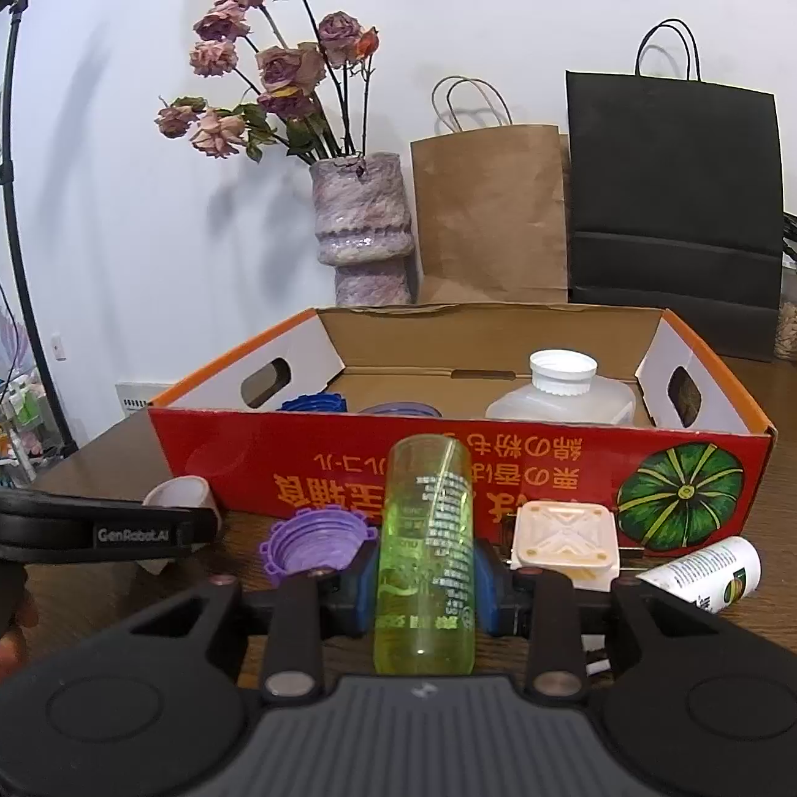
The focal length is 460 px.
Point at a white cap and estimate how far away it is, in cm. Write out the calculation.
Position in the image: (562, 372)
Opposite edges: (531, 372), (596, 372)
Span in pixels = 596 - 531 = 65 px
Physical span ~ 3.9 cm
Distance from the camera = focal length * physical span / span in pixels = 460 * 3.9 / 65 = 27.6 cm
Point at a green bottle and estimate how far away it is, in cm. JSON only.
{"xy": [425, 590], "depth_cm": 11.8}
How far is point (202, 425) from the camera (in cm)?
22.9
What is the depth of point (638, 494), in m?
0.183
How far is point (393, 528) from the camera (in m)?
0.133
